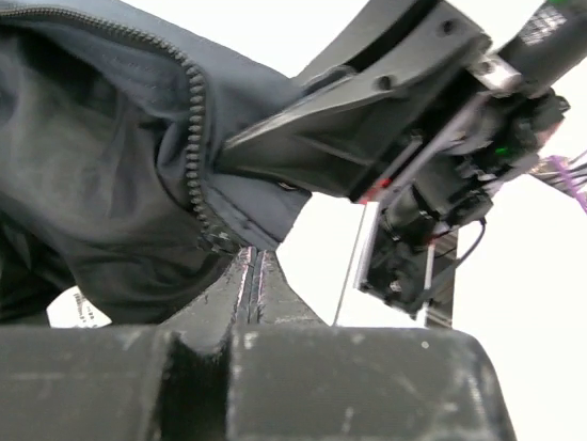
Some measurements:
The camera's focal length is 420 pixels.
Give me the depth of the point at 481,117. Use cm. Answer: 26.1
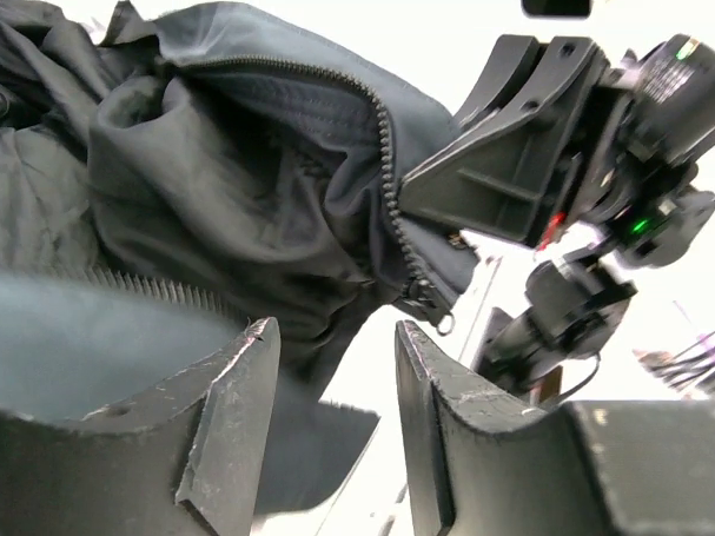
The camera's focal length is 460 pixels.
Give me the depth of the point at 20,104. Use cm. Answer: 28.7
